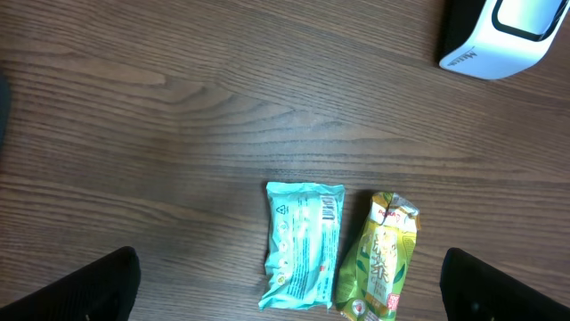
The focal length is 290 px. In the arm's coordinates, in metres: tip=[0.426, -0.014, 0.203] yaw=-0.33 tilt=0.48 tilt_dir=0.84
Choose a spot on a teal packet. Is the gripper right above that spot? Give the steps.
Teal packet: pixel (305, 203)
Spot straight below the gripper: (244, 191)
Error right in the picture ~ 0.060 m
Error up in the picture ~ -0.010 m
Picture right, in the arm's axes = (cos(yaw), sin(yaw)) = (cos(-0.33), sin(-0.33)) = (0.946, -0.324)
Picture up, in the arm's axes = (-sin(yaw), cos(yaw)) = (0.324, 0.946)
Move = error right * picture right + error up * picture up = 0.060 * (0.946, -0.324) + (-0.010) * (0.324, 0.946) = (0.054, -0.029) m
Goal = tip + move = (0.426, -0.014) + (0.054, -0.029) = (0.480, -0.043) m
Distance to move = sqrt(0.054**2 + (-0.029)**2) = 0.061 m
Lined up (within 0.02 m)? 0.061 >= 0.02, so no
